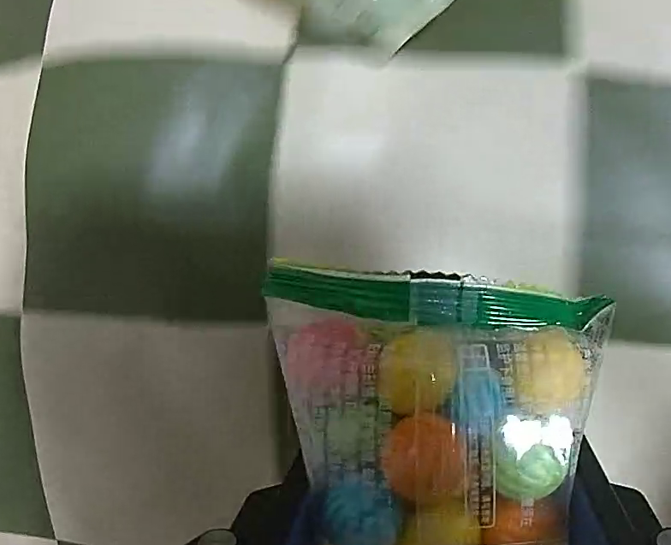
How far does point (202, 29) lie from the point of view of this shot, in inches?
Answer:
Approximately 4.9 inches
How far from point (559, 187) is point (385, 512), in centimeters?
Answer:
Approximately 8.2 centimeters
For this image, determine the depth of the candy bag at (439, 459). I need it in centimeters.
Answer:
Approximately 8.6 centimeters
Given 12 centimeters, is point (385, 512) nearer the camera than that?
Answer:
Yes
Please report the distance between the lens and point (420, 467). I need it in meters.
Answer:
Approximately 0.086 meters
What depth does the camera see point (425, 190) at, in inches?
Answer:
Approximately 4.7 inches
